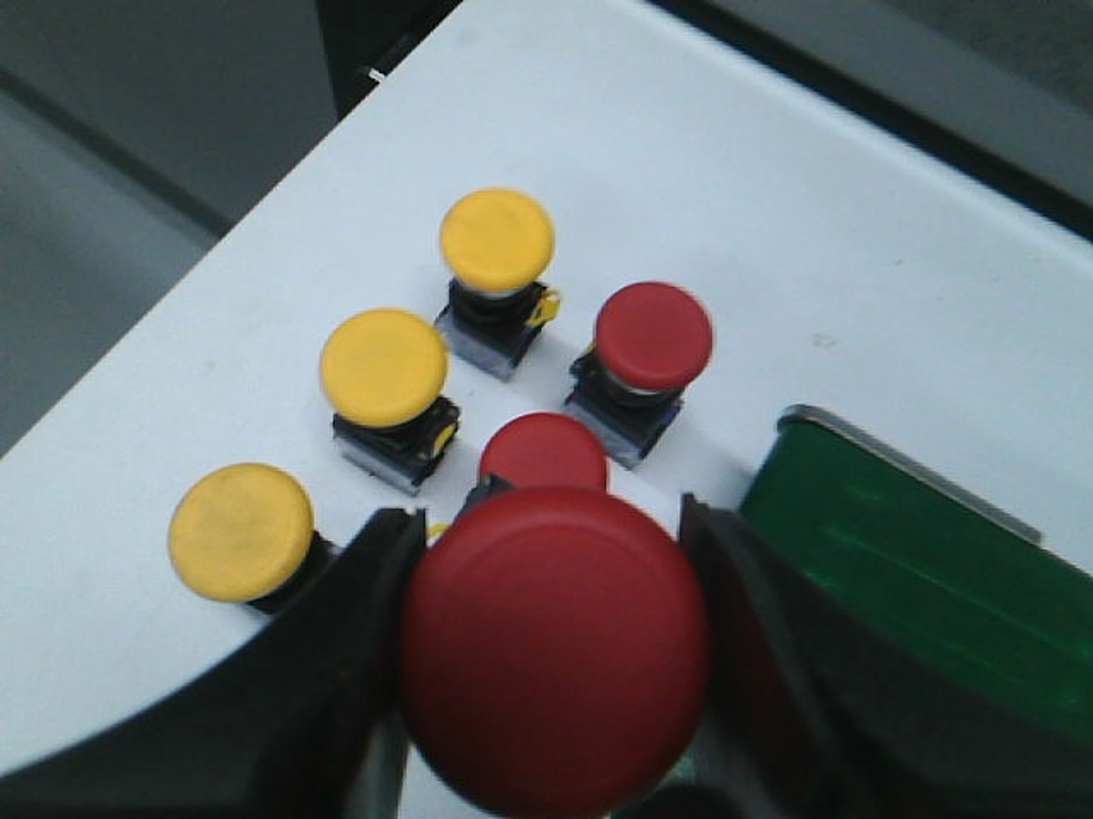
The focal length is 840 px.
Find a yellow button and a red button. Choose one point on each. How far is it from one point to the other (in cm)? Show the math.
Yellow button: at (245, 521), depth ≈ 23.1 cm
Red button: at (555, 635), depth ≈ 9.8 cm
Gap in the image plane ≈ 8.5 cm
Depth gap = 23.1 - 9.8 = 13.3 cm
Straight-line distance = √(gap in the image plane² + depth gap²) = √(8.5² + 13.3²) = 15.8 cm
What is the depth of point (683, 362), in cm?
26.0
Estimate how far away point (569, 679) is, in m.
0.097
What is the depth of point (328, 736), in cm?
7.3
